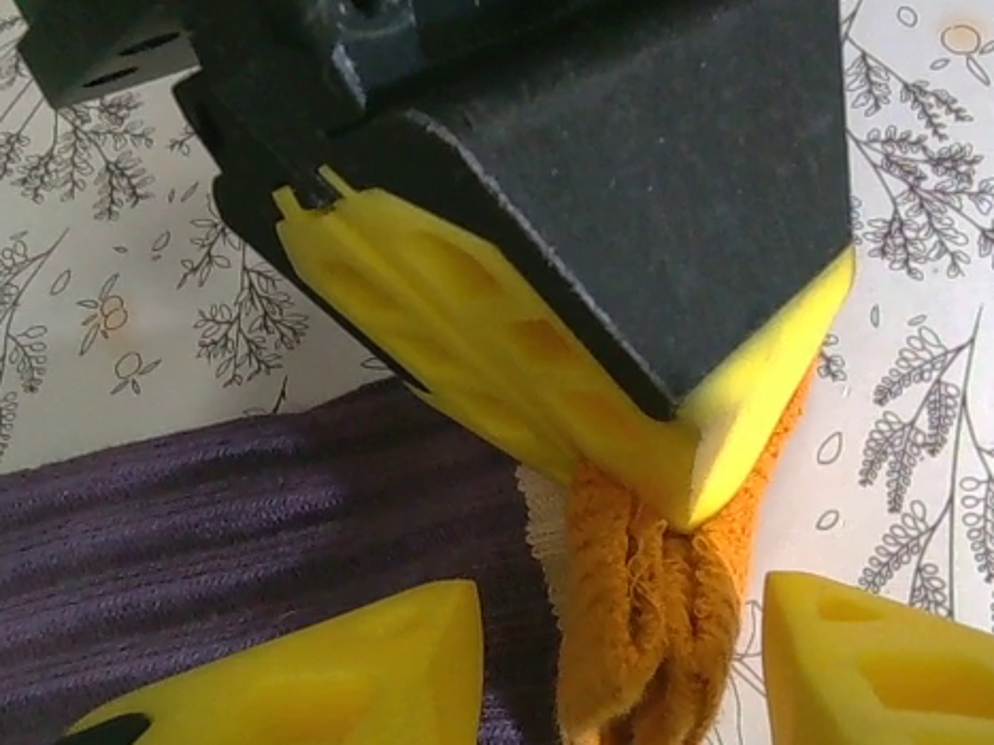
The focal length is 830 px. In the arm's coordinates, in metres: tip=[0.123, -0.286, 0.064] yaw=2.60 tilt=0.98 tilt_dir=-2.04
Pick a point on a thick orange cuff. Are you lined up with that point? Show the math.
Thick orange cuff: at (635, 620)
Where the gripper would land if lowered straight down: (614, 617)
Gap right in the picture ≈ 0.003 m
Gap up in the picture ≈ -0.001 m
Picture right, in the arm's axes = (cos(yaw), sin(yaw)) = (cos(2.60), sin(2.60)) = (-0.857, 0.516)
Picture up, in the arm's axes = (-sin(yaw), cos(yaw)) = (-0.516, -0.857)
Move = gap right * picture right + gap up * picture up = 0.003 * (-0.857, 0.516) + (-0.001) * (-0.516, -0.857) = (-0.002, 0.002) m
Target = tip + move = (0.123, -0.286) + (-0.002, 0.002) = (0.121, -0.284) m
Distance to move = sqrt((-0.002)^2 + 0.002^2) = 0.003 m
Lined up (within 0.02 m)? 0.003 < 0.02, so yes
